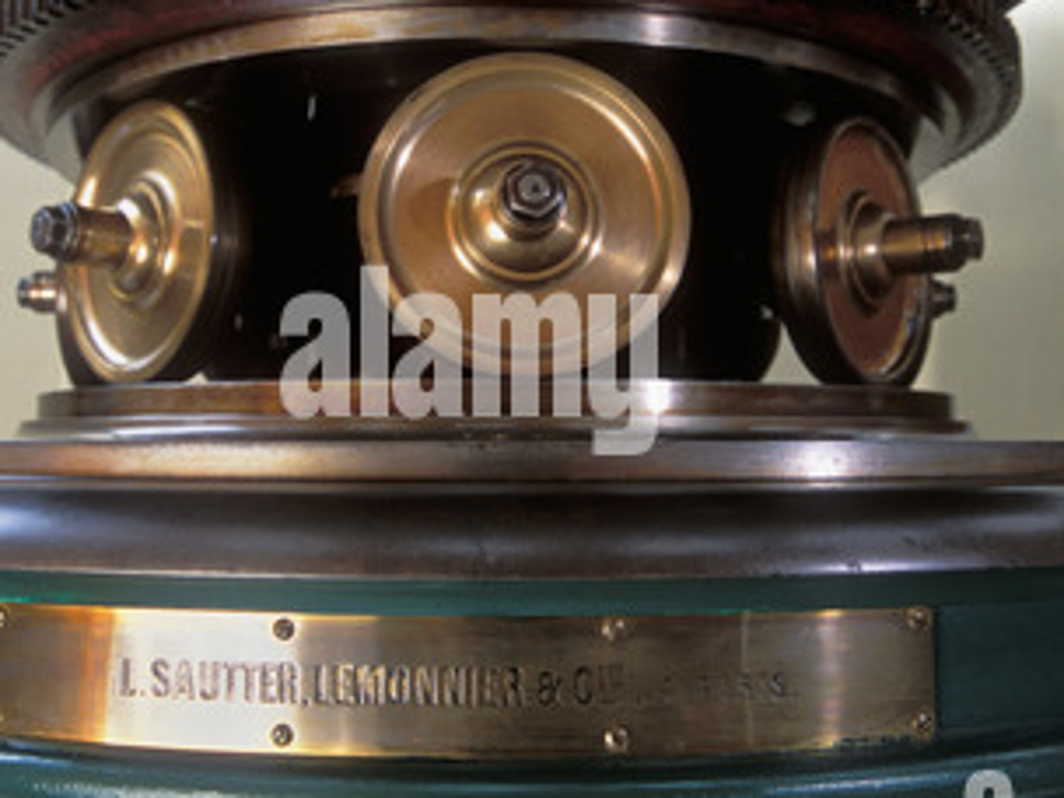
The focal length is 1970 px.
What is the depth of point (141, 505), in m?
1.112
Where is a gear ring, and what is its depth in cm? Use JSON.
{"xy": [491, 1], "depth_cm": 131.7}
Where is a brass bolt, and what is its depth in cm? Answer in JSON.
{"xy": [911, 250], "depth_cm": 139.7}
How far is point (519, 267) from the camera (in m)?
1.285
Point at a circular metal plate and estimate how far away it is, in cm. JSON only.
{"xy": [638, 400], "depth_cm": 128.2}
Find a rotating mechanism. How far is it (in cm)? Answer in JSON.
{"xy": [519, 120], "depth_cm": 130.4}
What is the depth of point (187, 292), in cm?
139.0
